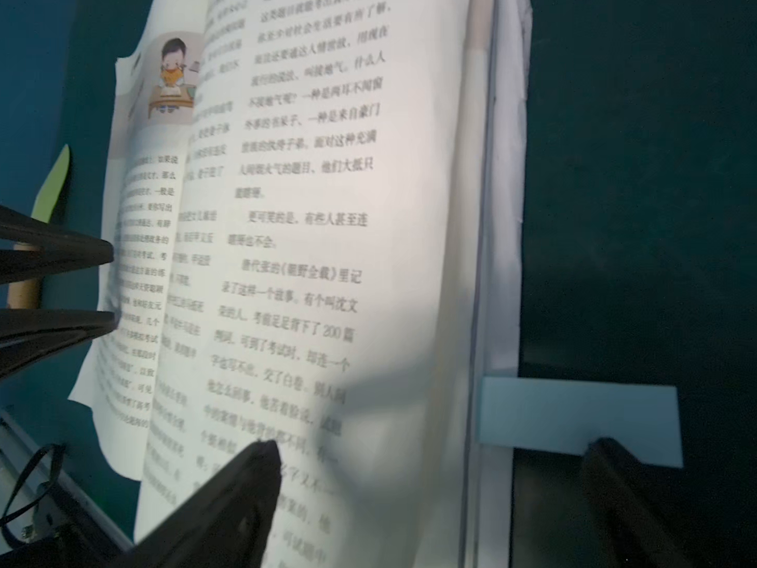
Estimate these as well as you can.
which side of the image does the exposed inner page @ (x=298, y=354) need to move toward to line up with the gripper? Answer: Right
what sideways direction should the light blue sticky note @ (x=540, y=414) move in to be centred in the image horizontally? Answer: Left
